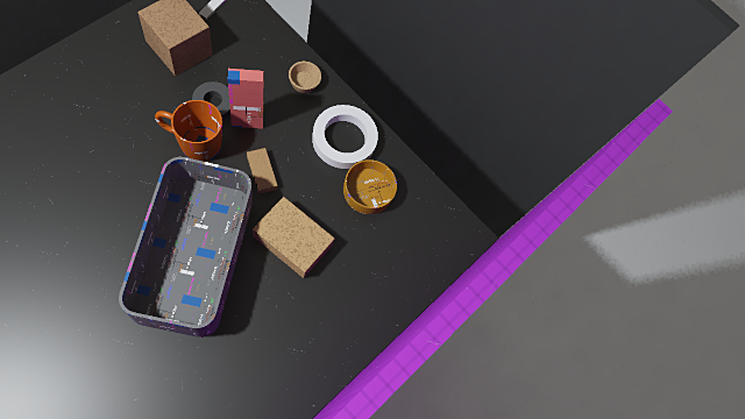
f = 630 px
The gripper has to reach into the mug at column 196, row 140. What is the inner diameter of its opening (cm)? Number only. 7.3
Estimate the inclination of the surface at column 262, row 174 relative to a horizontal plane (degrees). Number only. 0
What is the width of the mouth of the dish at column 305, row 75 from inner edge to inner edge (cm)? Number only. 5.2
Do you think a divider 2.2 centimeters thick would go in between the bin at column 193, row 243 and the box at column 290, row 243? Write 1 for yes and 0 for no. 0
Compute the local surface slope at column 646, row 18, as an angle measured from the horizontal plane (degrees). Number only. 90
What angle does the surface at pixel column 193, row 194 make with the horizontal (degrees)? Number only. 0
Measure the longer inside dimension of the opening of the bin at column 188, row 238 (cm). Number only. 24.4
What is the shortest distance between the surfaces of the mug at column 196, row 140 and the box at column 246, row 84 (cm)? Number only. 2.3
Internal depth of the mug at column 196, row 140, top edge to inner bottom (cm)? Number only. 8.0
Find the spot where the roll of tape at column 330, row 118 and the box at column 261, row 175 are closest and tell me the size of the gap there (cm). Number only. 8.4
